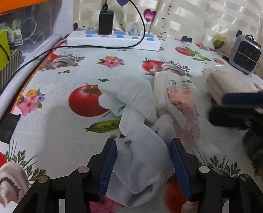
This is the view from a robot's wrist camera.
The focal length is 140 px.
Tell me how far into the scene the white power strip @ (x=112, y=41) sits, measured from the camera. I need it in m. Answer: 0.339 meters
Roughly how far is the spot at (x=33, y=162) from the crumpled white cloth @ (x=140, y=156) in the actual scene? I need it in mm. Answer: 124 millimeters
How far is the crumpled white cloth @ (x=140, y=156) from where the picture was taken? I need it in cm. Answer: 10.8 centimeters
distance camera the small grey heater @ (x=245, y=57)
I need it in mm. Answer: 372 millimeters
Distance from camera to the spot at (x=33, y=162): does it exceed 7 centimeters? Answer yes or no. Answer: yes
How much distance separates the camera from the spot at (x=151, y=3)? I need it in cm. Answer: 37.8 centimeters
